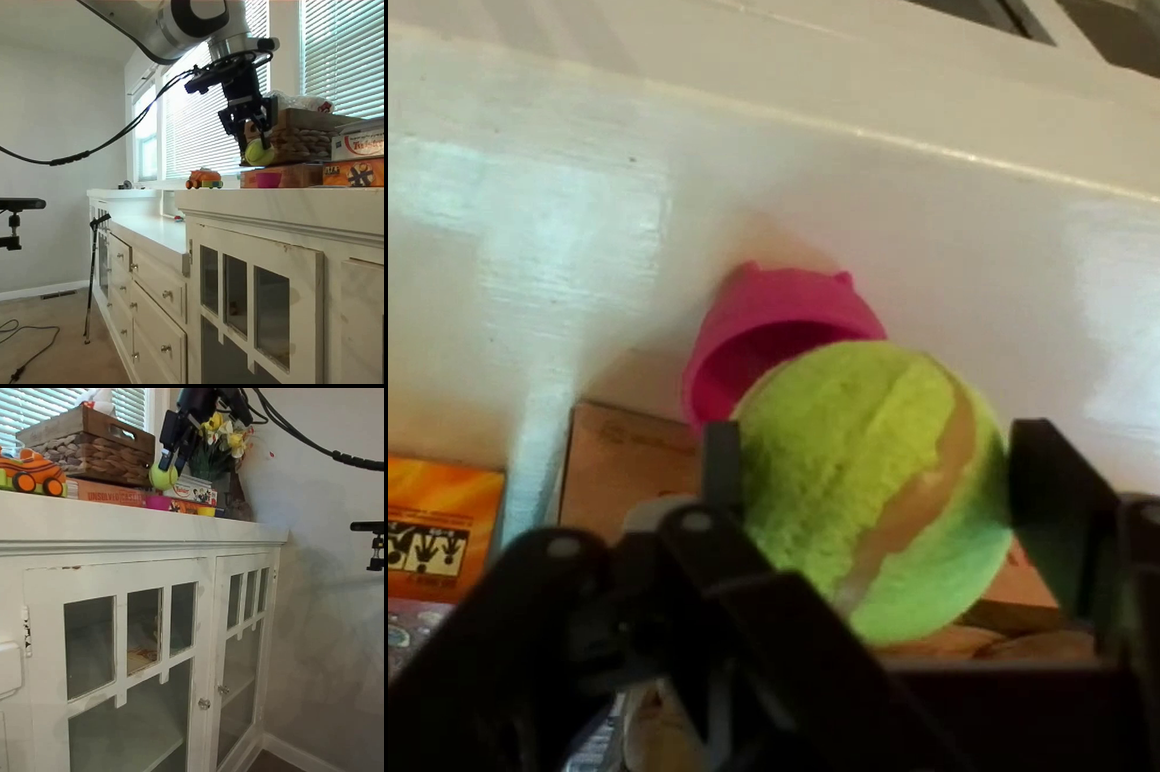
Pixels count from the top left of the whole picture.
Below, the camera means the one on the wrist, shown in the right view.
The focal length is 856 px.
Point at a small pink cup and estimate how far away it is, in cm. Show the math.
Position in the image: (792, 302)
Endpoints: (686, 365), (854, 280)
Span in the image = √((854 − 686)² + (365 − 280)²) = 188 px
Real span ≈ 5.0 cm
Distance from the camera = focal length × real span ÷ span in the image = 856 × 5.0 ÷ 188 = 22.8 cm
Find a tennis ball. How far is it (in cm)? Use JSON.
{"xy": [865, 503], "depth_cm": 15.3}
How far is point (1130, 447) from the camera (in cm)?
29.8
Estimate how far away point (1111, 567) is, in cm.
12.1
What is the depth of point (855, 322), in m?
0.209
